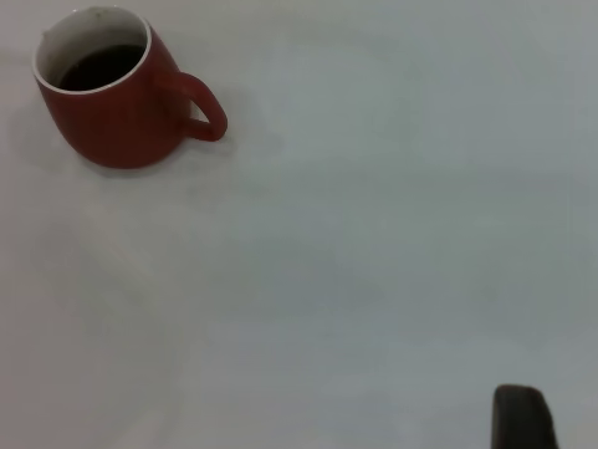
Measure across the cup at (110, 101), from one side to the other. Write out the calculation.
Real span ~ 9.5 cm
Opposite edges: (63, 137), (171, 56)
Span in pixels = sqrt((171 - 63)**2 + (137 - 56)**2) = 135 px
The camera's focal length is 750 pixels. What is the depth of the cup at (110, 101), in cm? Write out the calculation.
Depth = focal length * real span / span in pixels = 750 * 9.5 / 135 = 52.8 cm
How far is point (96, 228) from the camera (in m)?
0.545
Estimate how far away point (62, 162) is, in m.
0.574
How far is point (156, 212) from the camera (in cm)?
55.1
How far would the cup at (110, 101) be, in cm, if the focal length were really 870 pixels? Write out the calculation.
Depth = focal length * real span / span in pixels = 870 * 9.5 / 135 = 61.2 cm
